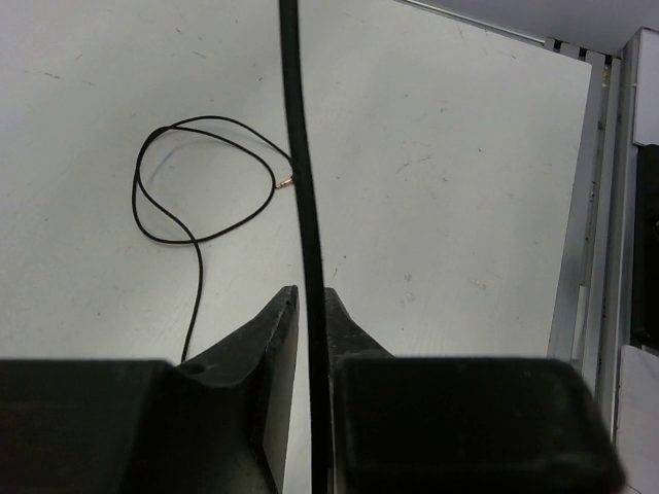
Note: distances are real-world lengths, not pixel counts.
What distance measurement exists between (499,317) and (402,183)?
12.9 cm

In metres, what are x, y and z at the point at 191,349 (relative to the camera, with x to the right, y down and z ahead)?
(-0.084, 0.063, 0.259)

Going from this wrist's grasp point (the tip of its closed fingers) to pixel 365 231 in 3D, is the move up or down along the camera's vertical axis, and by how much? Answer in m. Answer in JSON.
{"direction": "up", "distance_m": 0.032}

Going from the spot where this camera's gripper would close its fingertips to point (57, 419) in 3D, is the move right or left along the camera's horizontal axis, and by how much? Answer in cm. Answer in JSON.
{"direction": "left", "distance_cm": 1.6}

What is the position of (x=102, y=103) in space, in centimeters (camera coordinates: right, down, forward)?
(-19.4, -13.0, 35.4)

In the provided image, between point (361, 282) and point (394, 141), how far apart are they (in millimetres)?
142

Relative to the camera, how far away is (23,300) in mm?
266

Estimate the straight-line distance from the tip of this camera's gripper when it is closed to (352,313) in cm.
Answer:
13.4

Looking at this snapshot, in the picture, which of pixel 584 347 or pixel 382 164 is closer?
pixel 584 347

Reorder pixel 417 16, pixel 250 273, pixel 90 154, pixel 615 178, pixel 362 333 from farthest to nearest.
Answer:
pixel 417 16 → pixel 615 178 → pixel 90 154 → pixel 250 273 → pixel 362 333

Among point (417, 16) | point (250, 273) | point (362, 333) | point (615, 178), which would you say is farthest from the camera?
point (417, 16)

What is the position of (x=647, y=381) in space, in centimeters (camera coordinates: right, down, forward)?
(21.8, 8.8, 26.8)

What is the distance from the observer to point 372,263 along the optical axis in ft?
0.977

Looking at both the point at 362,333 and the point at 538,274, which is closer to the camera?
the point at 362,333

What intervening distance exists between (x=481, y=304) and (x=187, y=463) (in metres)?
0.274

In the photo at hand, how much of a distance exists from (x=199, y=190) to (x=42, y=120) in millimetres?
156

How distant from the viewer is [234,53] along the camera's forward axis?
0.399 metres

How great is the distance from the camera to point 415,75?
0.402 m

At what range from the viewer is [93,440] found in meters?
0.031

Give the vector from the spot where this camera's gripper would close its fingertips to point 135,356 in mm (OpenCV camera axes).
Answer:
(-112, 50, 105)

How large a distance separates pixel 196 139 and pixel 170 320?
16.0cm

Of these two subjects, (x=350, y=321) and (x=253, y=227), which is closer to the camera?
(x=350, y=321)

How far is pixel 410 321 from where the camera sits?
278 millimetres

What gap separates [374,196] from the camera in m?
0.327

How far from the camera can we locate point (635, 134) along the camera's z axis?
0.381 m

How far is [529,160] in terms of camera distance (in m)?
0.359

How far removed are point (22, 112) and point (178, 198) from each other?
0.167 metres
